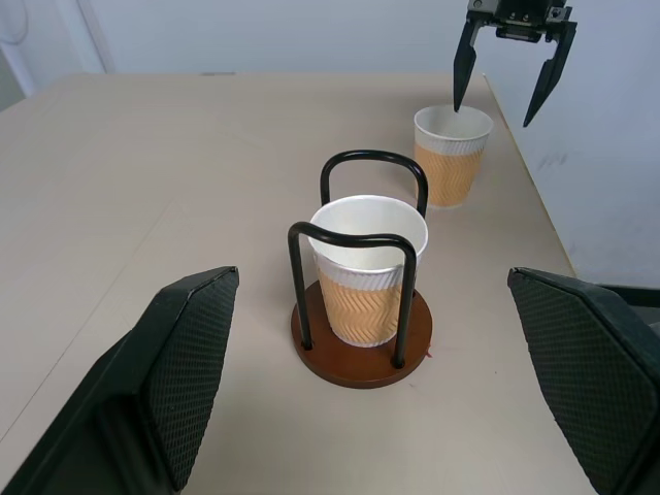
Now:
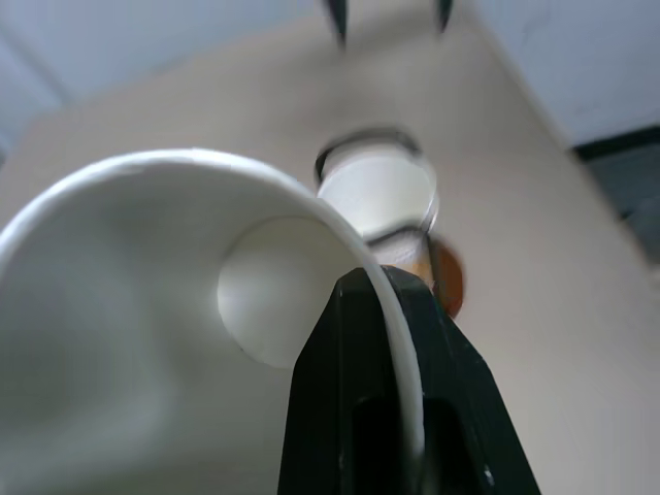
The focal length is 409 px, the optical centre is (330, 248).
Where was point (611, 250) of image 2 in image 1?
hidden
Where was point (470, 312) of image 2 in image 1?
[431, 366]
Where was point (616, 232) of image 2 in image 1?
hidden
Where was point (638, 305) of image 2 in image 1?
hidden
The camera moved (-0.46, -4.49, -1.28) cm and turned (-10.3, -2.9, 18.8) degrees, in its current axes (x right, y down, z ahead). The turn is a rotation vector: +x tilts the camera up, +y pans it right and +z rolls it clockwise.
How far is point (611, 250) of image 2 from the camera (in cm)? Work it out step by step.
Same point in image 1: hidden, so can't triangulate
Depth ≈ 29.3 cm
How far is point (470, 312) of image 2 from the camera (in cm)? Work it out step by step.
Same point in image 1: (431, 366)
Lens distortion: small
With the camera's turn undone = (431, 366) rotated by (10.3, 2.9, -18.8) degrees = (470, 251)
Disparity in y = 251 − 312 = -61 px
Pixels from centre = 251 − 248 = 3 px
Depth = (focal length × move down − pixels from centre × move ahead) / disparity = (409 × (-4.49) − 3 × (-1.28)) / (-61) = (-1836.41 − (-3.84)) / (-61) = -1832.57 / (-61) = 30.0 cm
